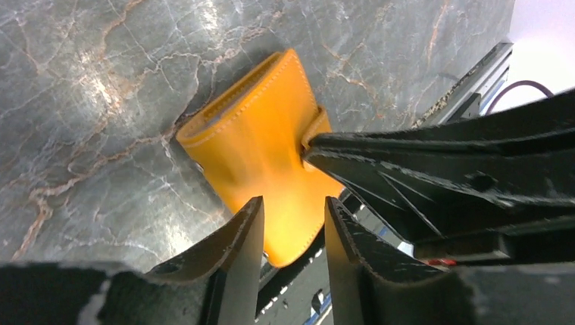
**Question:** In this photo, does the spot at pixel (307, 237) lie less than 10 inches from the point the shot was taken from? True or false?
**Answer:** true

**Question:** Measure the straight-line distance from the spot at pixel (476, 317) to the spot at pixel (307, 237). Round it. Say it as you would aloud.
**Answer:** seven inches

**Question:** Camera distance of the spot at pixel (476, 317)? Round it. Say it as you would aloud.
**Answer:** one inch

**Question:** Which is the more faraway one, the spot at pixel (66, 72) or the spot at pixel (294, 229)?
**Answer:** the spot at pixel (294, 229)

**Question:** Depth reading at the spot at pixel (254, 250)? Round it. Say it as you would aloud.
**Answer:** four inches

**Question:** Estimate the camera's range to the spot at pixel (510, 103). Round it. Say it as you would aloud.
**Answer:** twenty-five inches

